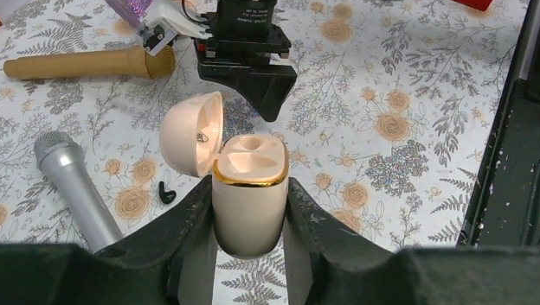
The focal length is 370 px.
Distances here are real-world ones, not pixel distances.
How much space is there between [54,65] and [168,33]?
0.731 ft

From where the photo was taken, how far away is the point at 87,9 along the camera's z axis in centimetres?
56.6

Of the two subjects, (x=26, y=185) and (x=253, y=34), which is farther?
(x=26, y=185)

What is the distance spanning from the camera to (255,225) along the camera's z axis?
0.108 m

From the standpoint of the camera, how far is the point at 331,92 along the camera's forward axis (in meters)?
0.493

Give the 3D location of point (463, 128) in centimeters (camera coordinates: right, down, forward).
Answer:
(23.9, -3.0, 46.7)

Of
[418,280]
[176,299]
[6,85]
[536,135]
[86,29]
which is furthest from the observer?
[86,29]

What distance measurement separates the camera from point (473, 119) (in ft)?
1.550

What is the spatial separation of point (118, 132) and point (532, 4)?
2.067ft

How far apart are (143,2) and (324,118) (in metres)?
0.310

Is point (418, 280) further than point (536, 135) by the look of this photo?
No

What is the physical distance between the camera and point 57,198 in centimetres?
42.6

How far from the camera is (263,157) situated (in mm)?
113

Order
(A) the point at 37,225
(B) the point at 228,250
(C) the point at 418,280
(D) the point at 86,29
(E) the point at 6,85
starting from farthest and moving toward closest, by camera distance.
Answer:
(D) the point at 86,29 → (E) the point at 6,85 → (A) the point at 37,225 → (B) the point at 228,250 → (C) the point at 418,280

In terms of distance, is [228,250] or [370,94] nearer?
[228,250]

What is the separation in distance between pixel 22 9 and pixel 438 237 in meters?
0.678

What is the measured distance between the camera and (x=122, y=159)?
1.471ft

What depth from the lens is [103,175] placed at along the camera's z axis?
1.440ft

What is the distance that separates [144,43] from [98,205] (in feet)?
0.587

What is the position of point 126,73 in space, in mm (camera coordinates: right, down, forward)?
(-191, -106, 485)

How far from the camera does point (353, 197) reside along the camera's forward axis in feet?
1.402

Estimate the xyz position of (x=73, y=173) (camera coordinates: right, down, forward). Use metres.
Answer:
(-0.217, 0.023, 0.401)

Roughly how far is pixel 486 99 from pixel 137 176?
0.451 m
